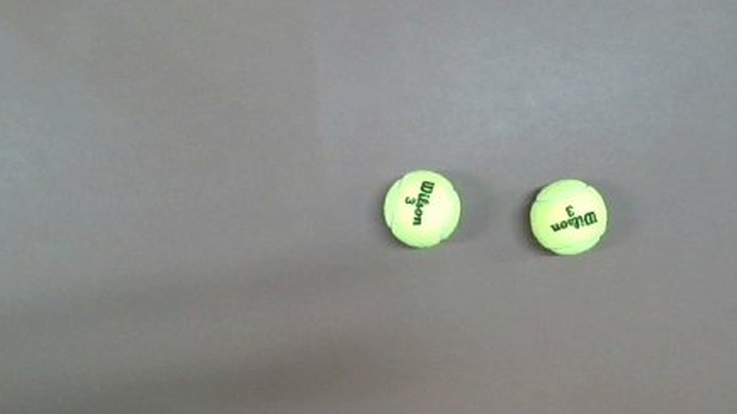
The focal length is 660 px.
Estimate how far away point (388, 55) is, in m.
0.609
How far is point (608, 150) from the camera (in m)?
0.626
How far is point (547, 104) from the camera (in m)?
0.619
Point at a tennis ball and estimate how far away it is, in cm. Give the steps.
Position in the image: (420, 201)
Edges: (421, 170), (421, 246)
Size in the image = 246 - 170 = 76 px
Actual size ≈ 6.7 cm
Depth = focal length * actual size / size in the image = 660 * 6.7 / 76 = 58.2 cm
